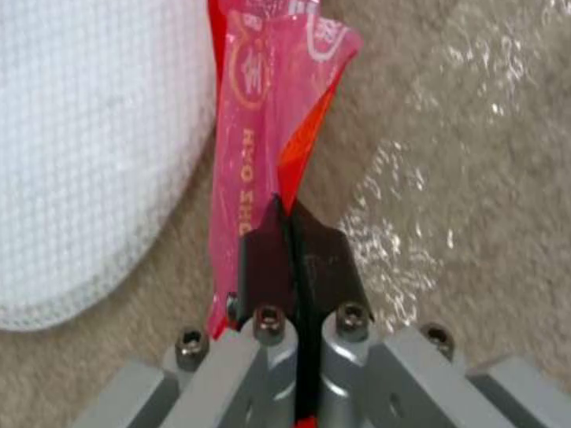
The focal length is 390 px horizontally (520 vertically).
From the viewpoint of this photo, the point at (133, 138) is 13.5 centimeters away.
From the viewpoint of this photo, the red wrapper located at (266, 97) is 13.0 centimeters away.
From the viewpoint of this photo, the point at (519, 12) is 16.5 centimeters away.
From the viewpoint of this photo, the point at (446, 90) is 16.0 centimeters away.
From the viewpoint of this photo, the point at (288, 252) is 11.5 centimeters away.
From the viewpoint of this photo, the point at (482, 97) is 16.1 centimeters away.
